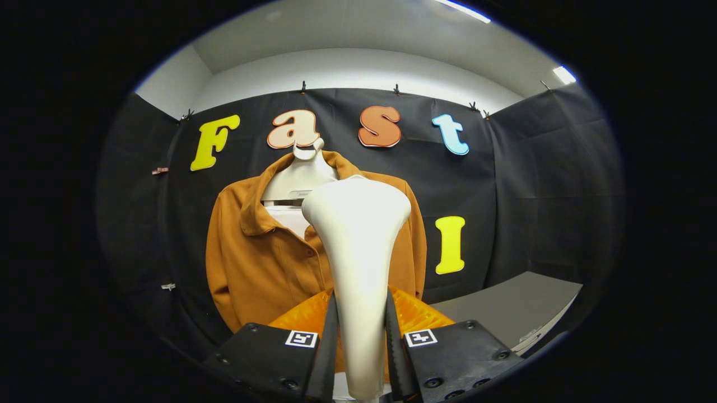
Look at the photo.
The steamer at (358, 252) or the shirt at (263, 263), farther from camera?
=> The shirt is farther.
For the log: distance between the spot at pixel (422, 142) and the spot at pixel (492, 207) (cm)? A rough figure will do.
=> It's about 60cm.
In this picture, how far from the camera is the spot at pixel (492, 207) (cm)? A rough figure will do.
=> Roughly 88cm.
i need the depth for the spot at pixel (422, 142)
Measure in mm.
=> Roughly 816mm from the viewpoint.
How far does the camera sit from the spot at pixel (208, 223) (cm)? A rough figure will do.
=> It's roughly 58cm from the lens.
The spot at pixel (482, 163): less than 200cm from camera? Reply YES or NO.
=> YES
